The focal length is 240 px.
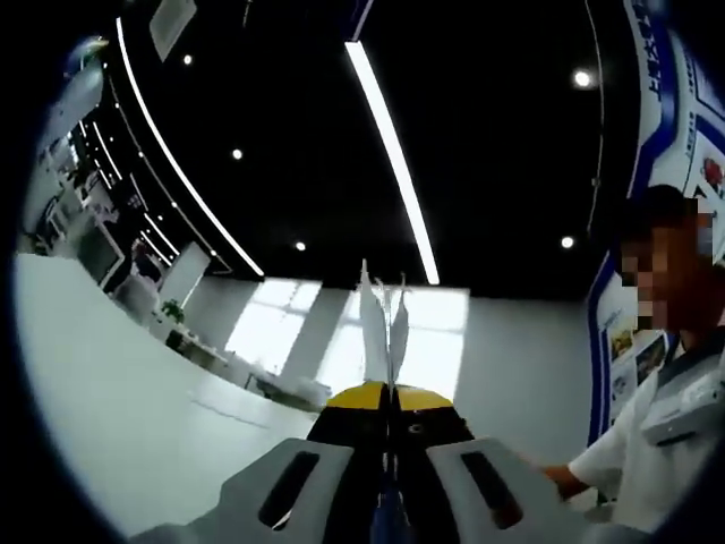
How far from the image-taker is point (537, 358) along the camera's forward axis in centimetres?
214.1

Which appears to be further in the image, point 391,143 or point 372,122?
point 372,122

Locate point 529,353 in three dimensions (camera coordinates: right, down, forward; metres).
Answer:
(1.643, 0.900, 2.223)

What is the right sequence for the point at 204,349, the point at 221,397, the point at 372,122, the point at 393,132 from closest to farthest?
the point at 221,397 → the point at 393,132 → the point at 372,122 → the point at 204,349

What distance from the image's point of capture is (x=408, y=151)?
7.019 feet

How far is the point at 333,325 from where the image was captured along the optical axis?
11.034ft

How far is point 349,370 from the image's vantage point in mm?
2838

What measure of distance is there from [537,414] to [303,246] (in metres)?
3.543

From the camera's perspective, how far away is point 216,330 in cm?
408.6

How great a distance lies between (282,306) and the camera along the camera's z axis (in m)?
3.952

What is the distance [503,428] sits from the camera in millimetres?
1804

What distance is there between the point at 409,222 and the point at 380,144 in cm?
103.8

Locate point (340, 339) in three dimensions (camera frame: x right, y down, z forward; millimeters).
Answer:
(-599, 916, 3185)

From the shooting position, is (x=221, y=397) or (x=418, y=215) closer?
(x=221, y=397)

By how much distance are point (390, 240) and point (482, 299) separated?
1452 millimetres

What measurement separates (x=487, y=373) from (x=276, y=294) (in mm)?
3794

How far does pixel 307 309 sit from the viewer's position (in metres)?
3.732

